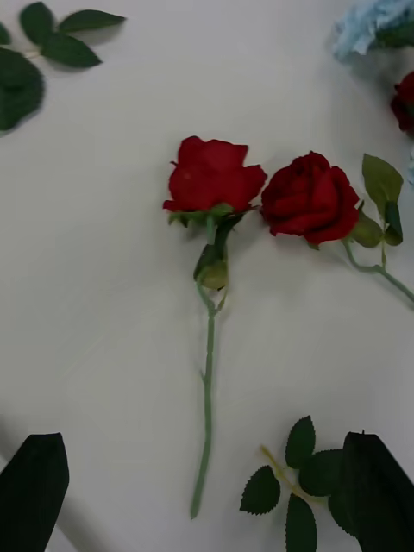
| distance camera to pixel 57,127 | 32 centimetres |
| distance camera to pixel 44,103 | 33 centimetres |
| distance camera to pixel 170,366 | 29 centimetres |
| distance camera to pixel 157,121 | 34 centimetres |
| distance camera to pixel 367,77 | 42 centimetres |
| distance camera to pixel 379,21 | 35 centimetres |
